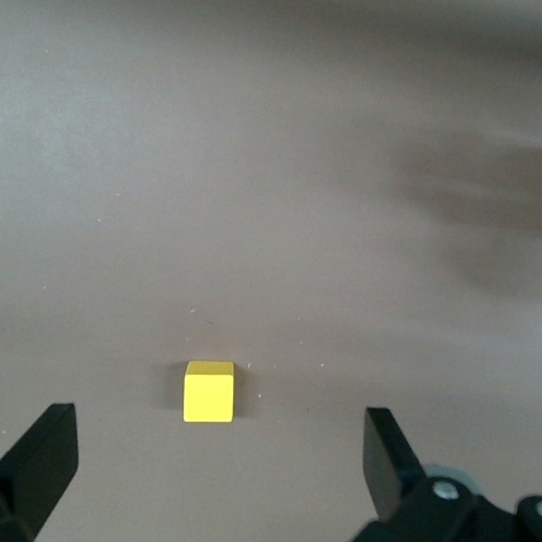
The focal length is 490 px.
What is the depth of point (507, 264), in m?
0.540
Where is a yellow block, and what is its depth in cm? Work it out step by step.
Location: (208, 379)
Opposite edges: (208, 361), (208, 421)
Size in pixels = 421 − 361 = 60 px
True size ≈ 6.1 cm
Depth = focal length × true size / size in pixels = 490 × 6.1 / 60 = 49.8 cm
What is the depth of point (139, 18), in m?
0.524
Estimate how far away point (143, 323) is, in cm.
53.9
